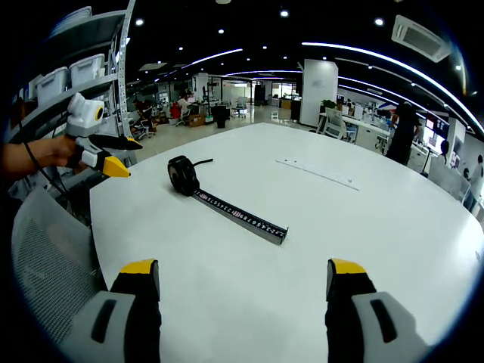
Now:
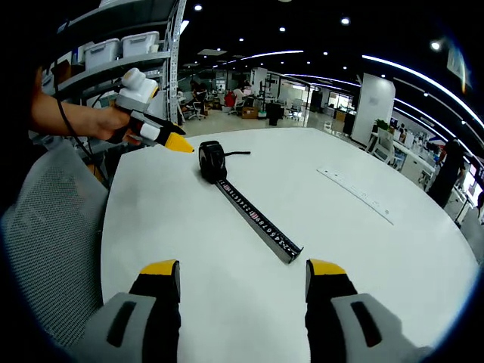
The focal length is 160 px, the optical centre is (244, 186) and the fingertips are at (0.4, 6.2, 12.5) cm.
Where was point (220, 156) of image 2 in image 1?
[190, 169]
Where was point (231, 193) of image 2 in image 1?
[209, 200]
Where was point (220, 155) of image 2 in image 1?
[190, 168]
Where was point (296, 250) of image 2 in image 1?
[283, 231]
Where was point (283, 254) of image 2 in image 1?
[273, 238]
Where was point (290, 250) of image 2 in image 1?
[278, 233]
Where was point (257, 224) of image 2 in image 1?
[242, 220]
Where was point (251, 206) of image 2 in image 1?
[231, 206]
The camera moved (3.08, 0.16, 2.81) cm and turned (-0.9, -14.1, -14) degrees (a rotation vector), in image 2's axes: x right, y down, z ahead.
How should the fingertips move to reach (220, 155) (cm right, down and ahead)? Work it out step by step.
Match in image 1: (190, 168)
Lens distortion: too large to triangulate
Depth ≈ 34.4 cm
Right of the camera ≈ -5.3 cm
Down from the camera ≈ -6.8 cm
Offset = (right, down, depth) − fingertips = (-5.3, -6.8, 34.4) − (0.4, 6.2, 12.5) = (-5.7, -13.0, 21.9) cm
Would closing now pinch that exact spot? no
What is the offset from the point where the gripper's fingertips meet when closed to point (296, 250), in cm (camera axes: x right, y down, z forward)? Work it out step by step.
Match in image 1: (283, 231)
Lens distortion: too large to triangulate
Depth ≈ 20.9 cm
Right of the camera ≈ 7.4 cm
Down from the camera ≈ 9.3 cm
Offset = (right, down, depth) − fingertips = (7.4, 9.3, 20.9) − (0.4, 6.2, 12.5) = (7.0, 3.1, 8.4) cm
Would closing now pinch that exact spot? no
